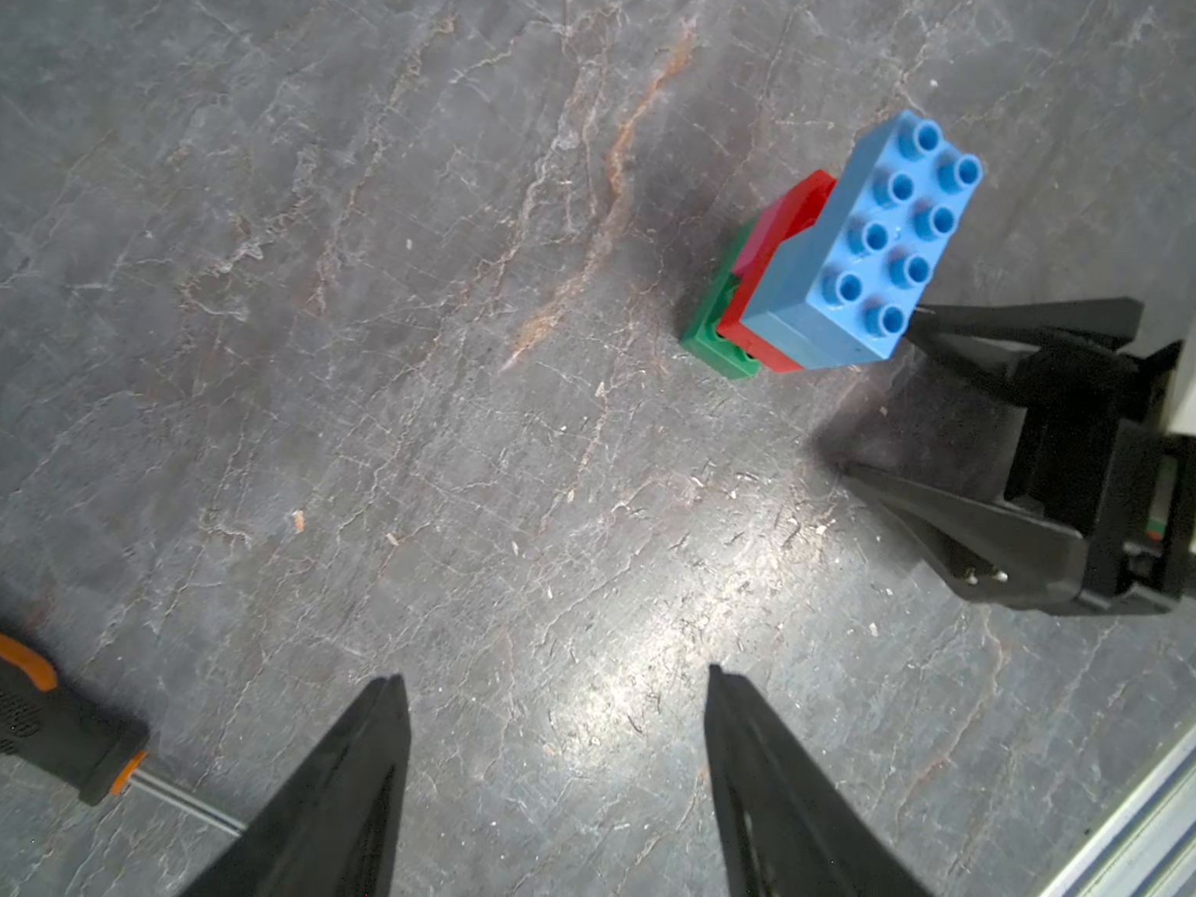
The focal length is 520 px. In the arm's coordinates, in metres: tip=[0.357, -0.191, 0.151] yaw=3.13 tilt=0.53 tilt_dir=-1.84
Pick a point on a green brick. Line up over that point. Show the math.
Green brick: at (699, 329)
Spot straight below the gripper: (505, 555)
Gap right in the image ~ 0.084 m
Gap up in the image ~ 0.093 m
Image right, in the arm's axes = (cos(yaw), sin(yaw)) = (cos(3.13), sin(3.13)) = (-1.000, 0.012)
Image up, in the arm's axes = (-sin(yaw), cos(yaw)) = (-0.012, -1.000)
Move = gap right * image right + gap up * image up = 0.084 * (-1.000, 0.012) + 0.093 * (-0.012, -1.000) = (-0.085, -0.092) m
Goal = tip + move = (0.357, -0.191) + (-0.085, -0.092) = (0.272, -0.283) m
Distance to move = sqrt((-0.085)**2 + (-0.092)**2) = 0.125 m
Lined up to begin with (within 0.02 m)? 0.125 >= 0.02, so no
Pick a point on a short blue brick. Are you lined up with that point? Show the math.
Short blue brick: at (849, 274)
Spot straight below the gripper: (505, 555)
Gap right in the image ~ 0.091 m
Gap up in the image ~ 0.090 m
Image right, in the arm's axes = (cos(yaw), sin(yaw)) = (cos(3.13), sin(3.13)) = (-1.000, 0.012)
Image up, in the arm's axes = (-sin(yaw), cos(yaw)) = (-0.012, -1.000)
Move = gap right * image right + gap up * image up = 0.091 * (-1.000, 0.012) + 0.090 * (-0.012, -1.000) = (-0.092, -0.089) m
Goal = tip + move = (0.357, -0.191) + (-0.092, -0.089) = (0.265, -0.280) m
Distance to move = sqrt((-0.092)**2 + (-0.089)**2) = 0.128 m
Lined up (within 0.02 m)? 0.128 >= 0.02, so no
